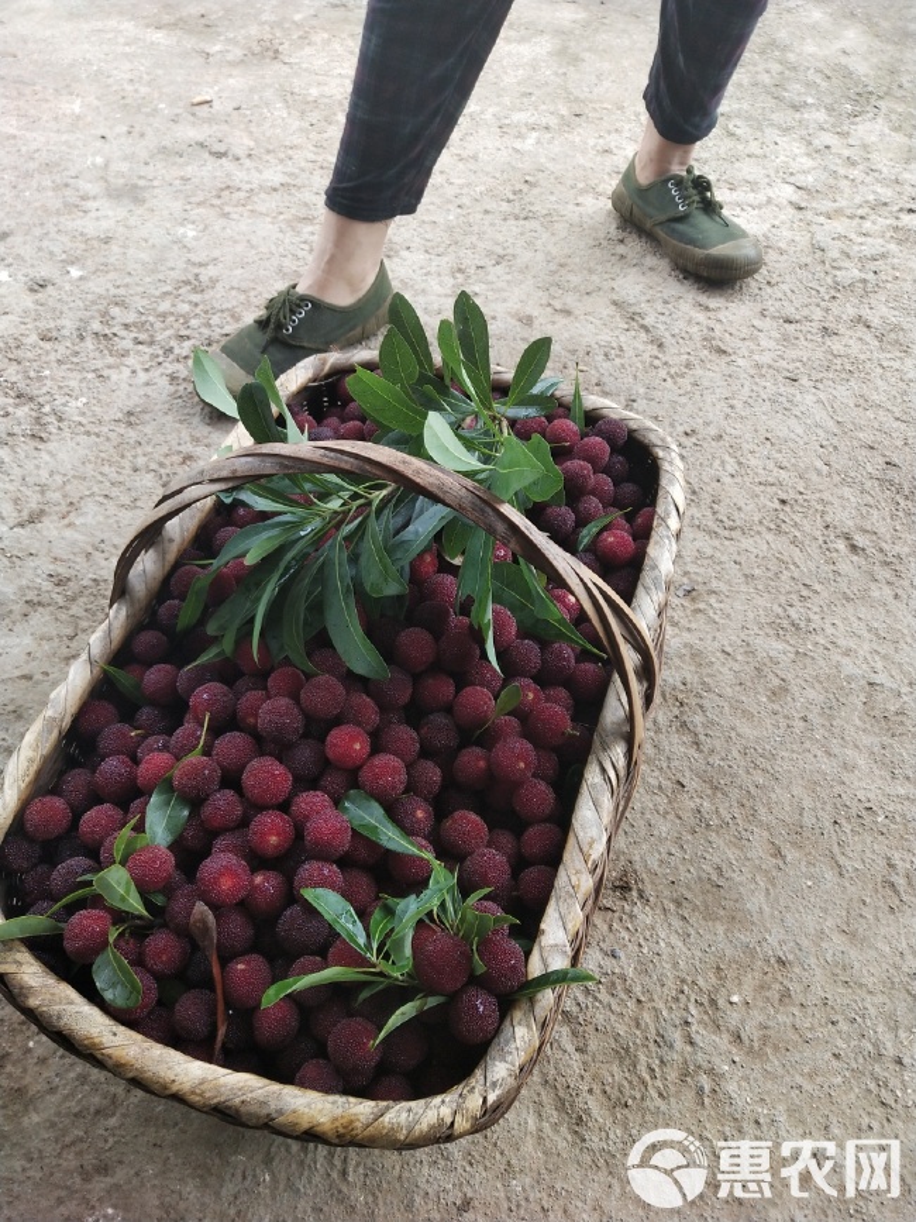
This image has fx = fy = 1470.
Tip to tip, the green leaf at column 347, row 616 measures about 3.6 in.
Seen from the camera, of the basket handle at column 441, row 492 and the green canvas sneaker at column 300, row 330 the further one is the green canvas sneaker.
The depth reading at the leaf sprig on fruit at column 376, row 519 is 39.1 in.
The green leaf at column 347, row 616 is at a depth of 37.6 in.
